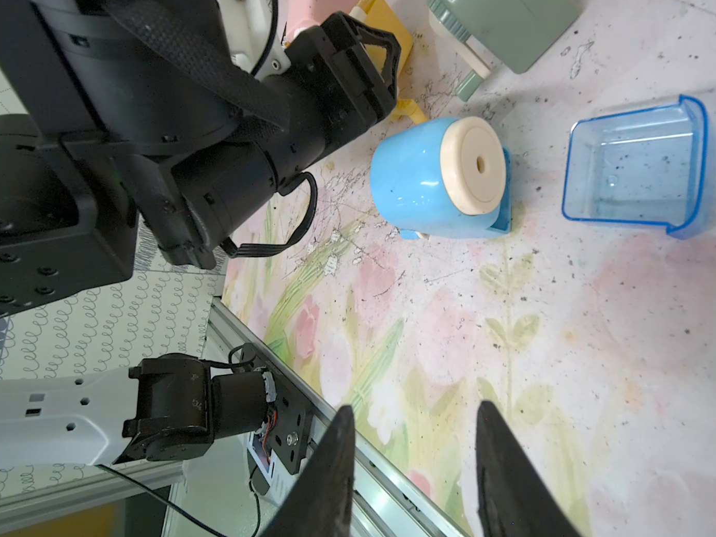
Need depth of the blue tray located at 638,169 from the camera.
Options: 1.788 meters | 0.184 meters | 0.392 meters | 0.837 meters
0.184 meters
how do i move the hand so it points straight at the blue tray located at 638,169, left/right and up/down
Options: right by 0.119 meters, up by 0.031 meters | right by 0.119 meters, down by 0.031 meters | left by 0.119 meters, up by 0.031 meters | left by 0.119 meters, down by 0.031 meters
right by 0.119 meters, up by 0.031 meters
